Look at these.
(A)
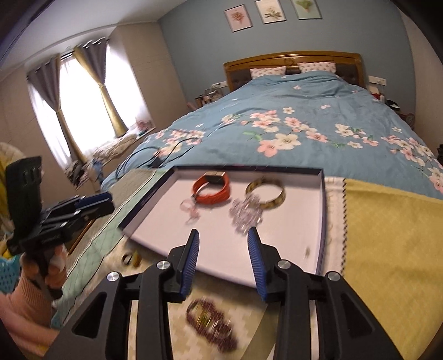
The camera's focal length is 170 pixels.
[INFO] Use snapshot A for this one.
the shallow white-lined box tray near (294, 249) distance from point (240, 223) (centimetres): 8.3
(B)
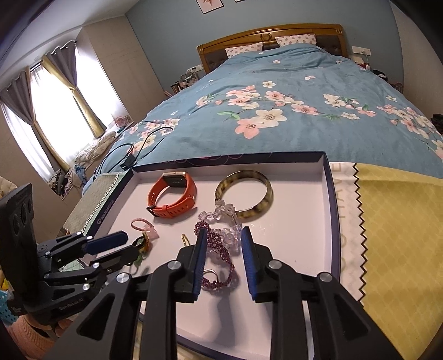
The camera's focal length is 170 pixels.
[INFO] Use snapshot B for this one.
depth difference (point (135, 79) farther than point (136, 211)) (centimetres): 167.7
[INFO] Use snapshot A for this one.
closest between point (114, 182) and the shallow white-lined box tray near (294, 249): shallow white-lined box tray near (294, 249)
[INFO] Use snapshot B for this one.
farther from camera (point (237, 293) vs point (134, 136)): point (134, 136)
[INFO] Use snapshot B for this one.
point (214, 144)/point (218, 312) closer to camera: point (218, 312)
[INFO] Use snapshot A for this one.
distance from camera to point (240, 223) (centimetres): 23.4
